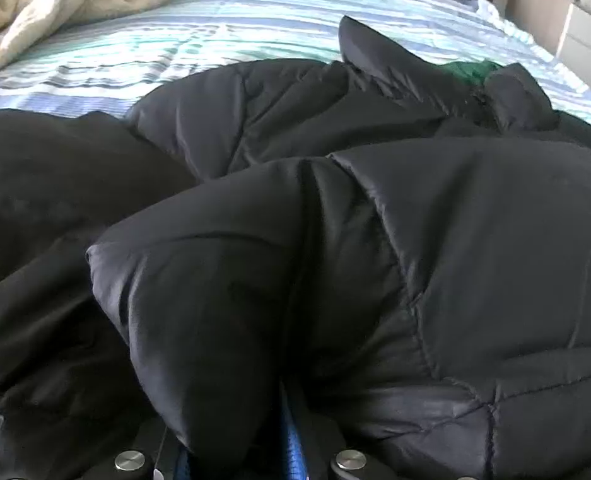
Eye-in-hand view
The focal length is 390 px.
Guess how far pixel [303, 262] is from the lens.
Roughly 10.2cm from the viewpoint.

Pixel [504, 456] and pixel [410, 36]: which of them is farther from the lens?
Pixel [410, 36] is further.

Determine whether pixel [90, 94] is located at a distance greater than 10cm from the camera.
yes

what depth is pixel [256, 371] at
About 8.9cm from the camera.

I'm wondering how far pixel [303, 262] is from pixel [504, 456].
Around 7.6cm.

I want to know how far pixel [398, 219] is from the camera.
The camera is 10.9cm from pixel [398, 219].

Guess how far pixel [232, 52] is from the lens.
Somewhere near 33.6cm.

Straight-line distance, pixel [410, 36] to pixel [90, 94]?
About 48.9cm.

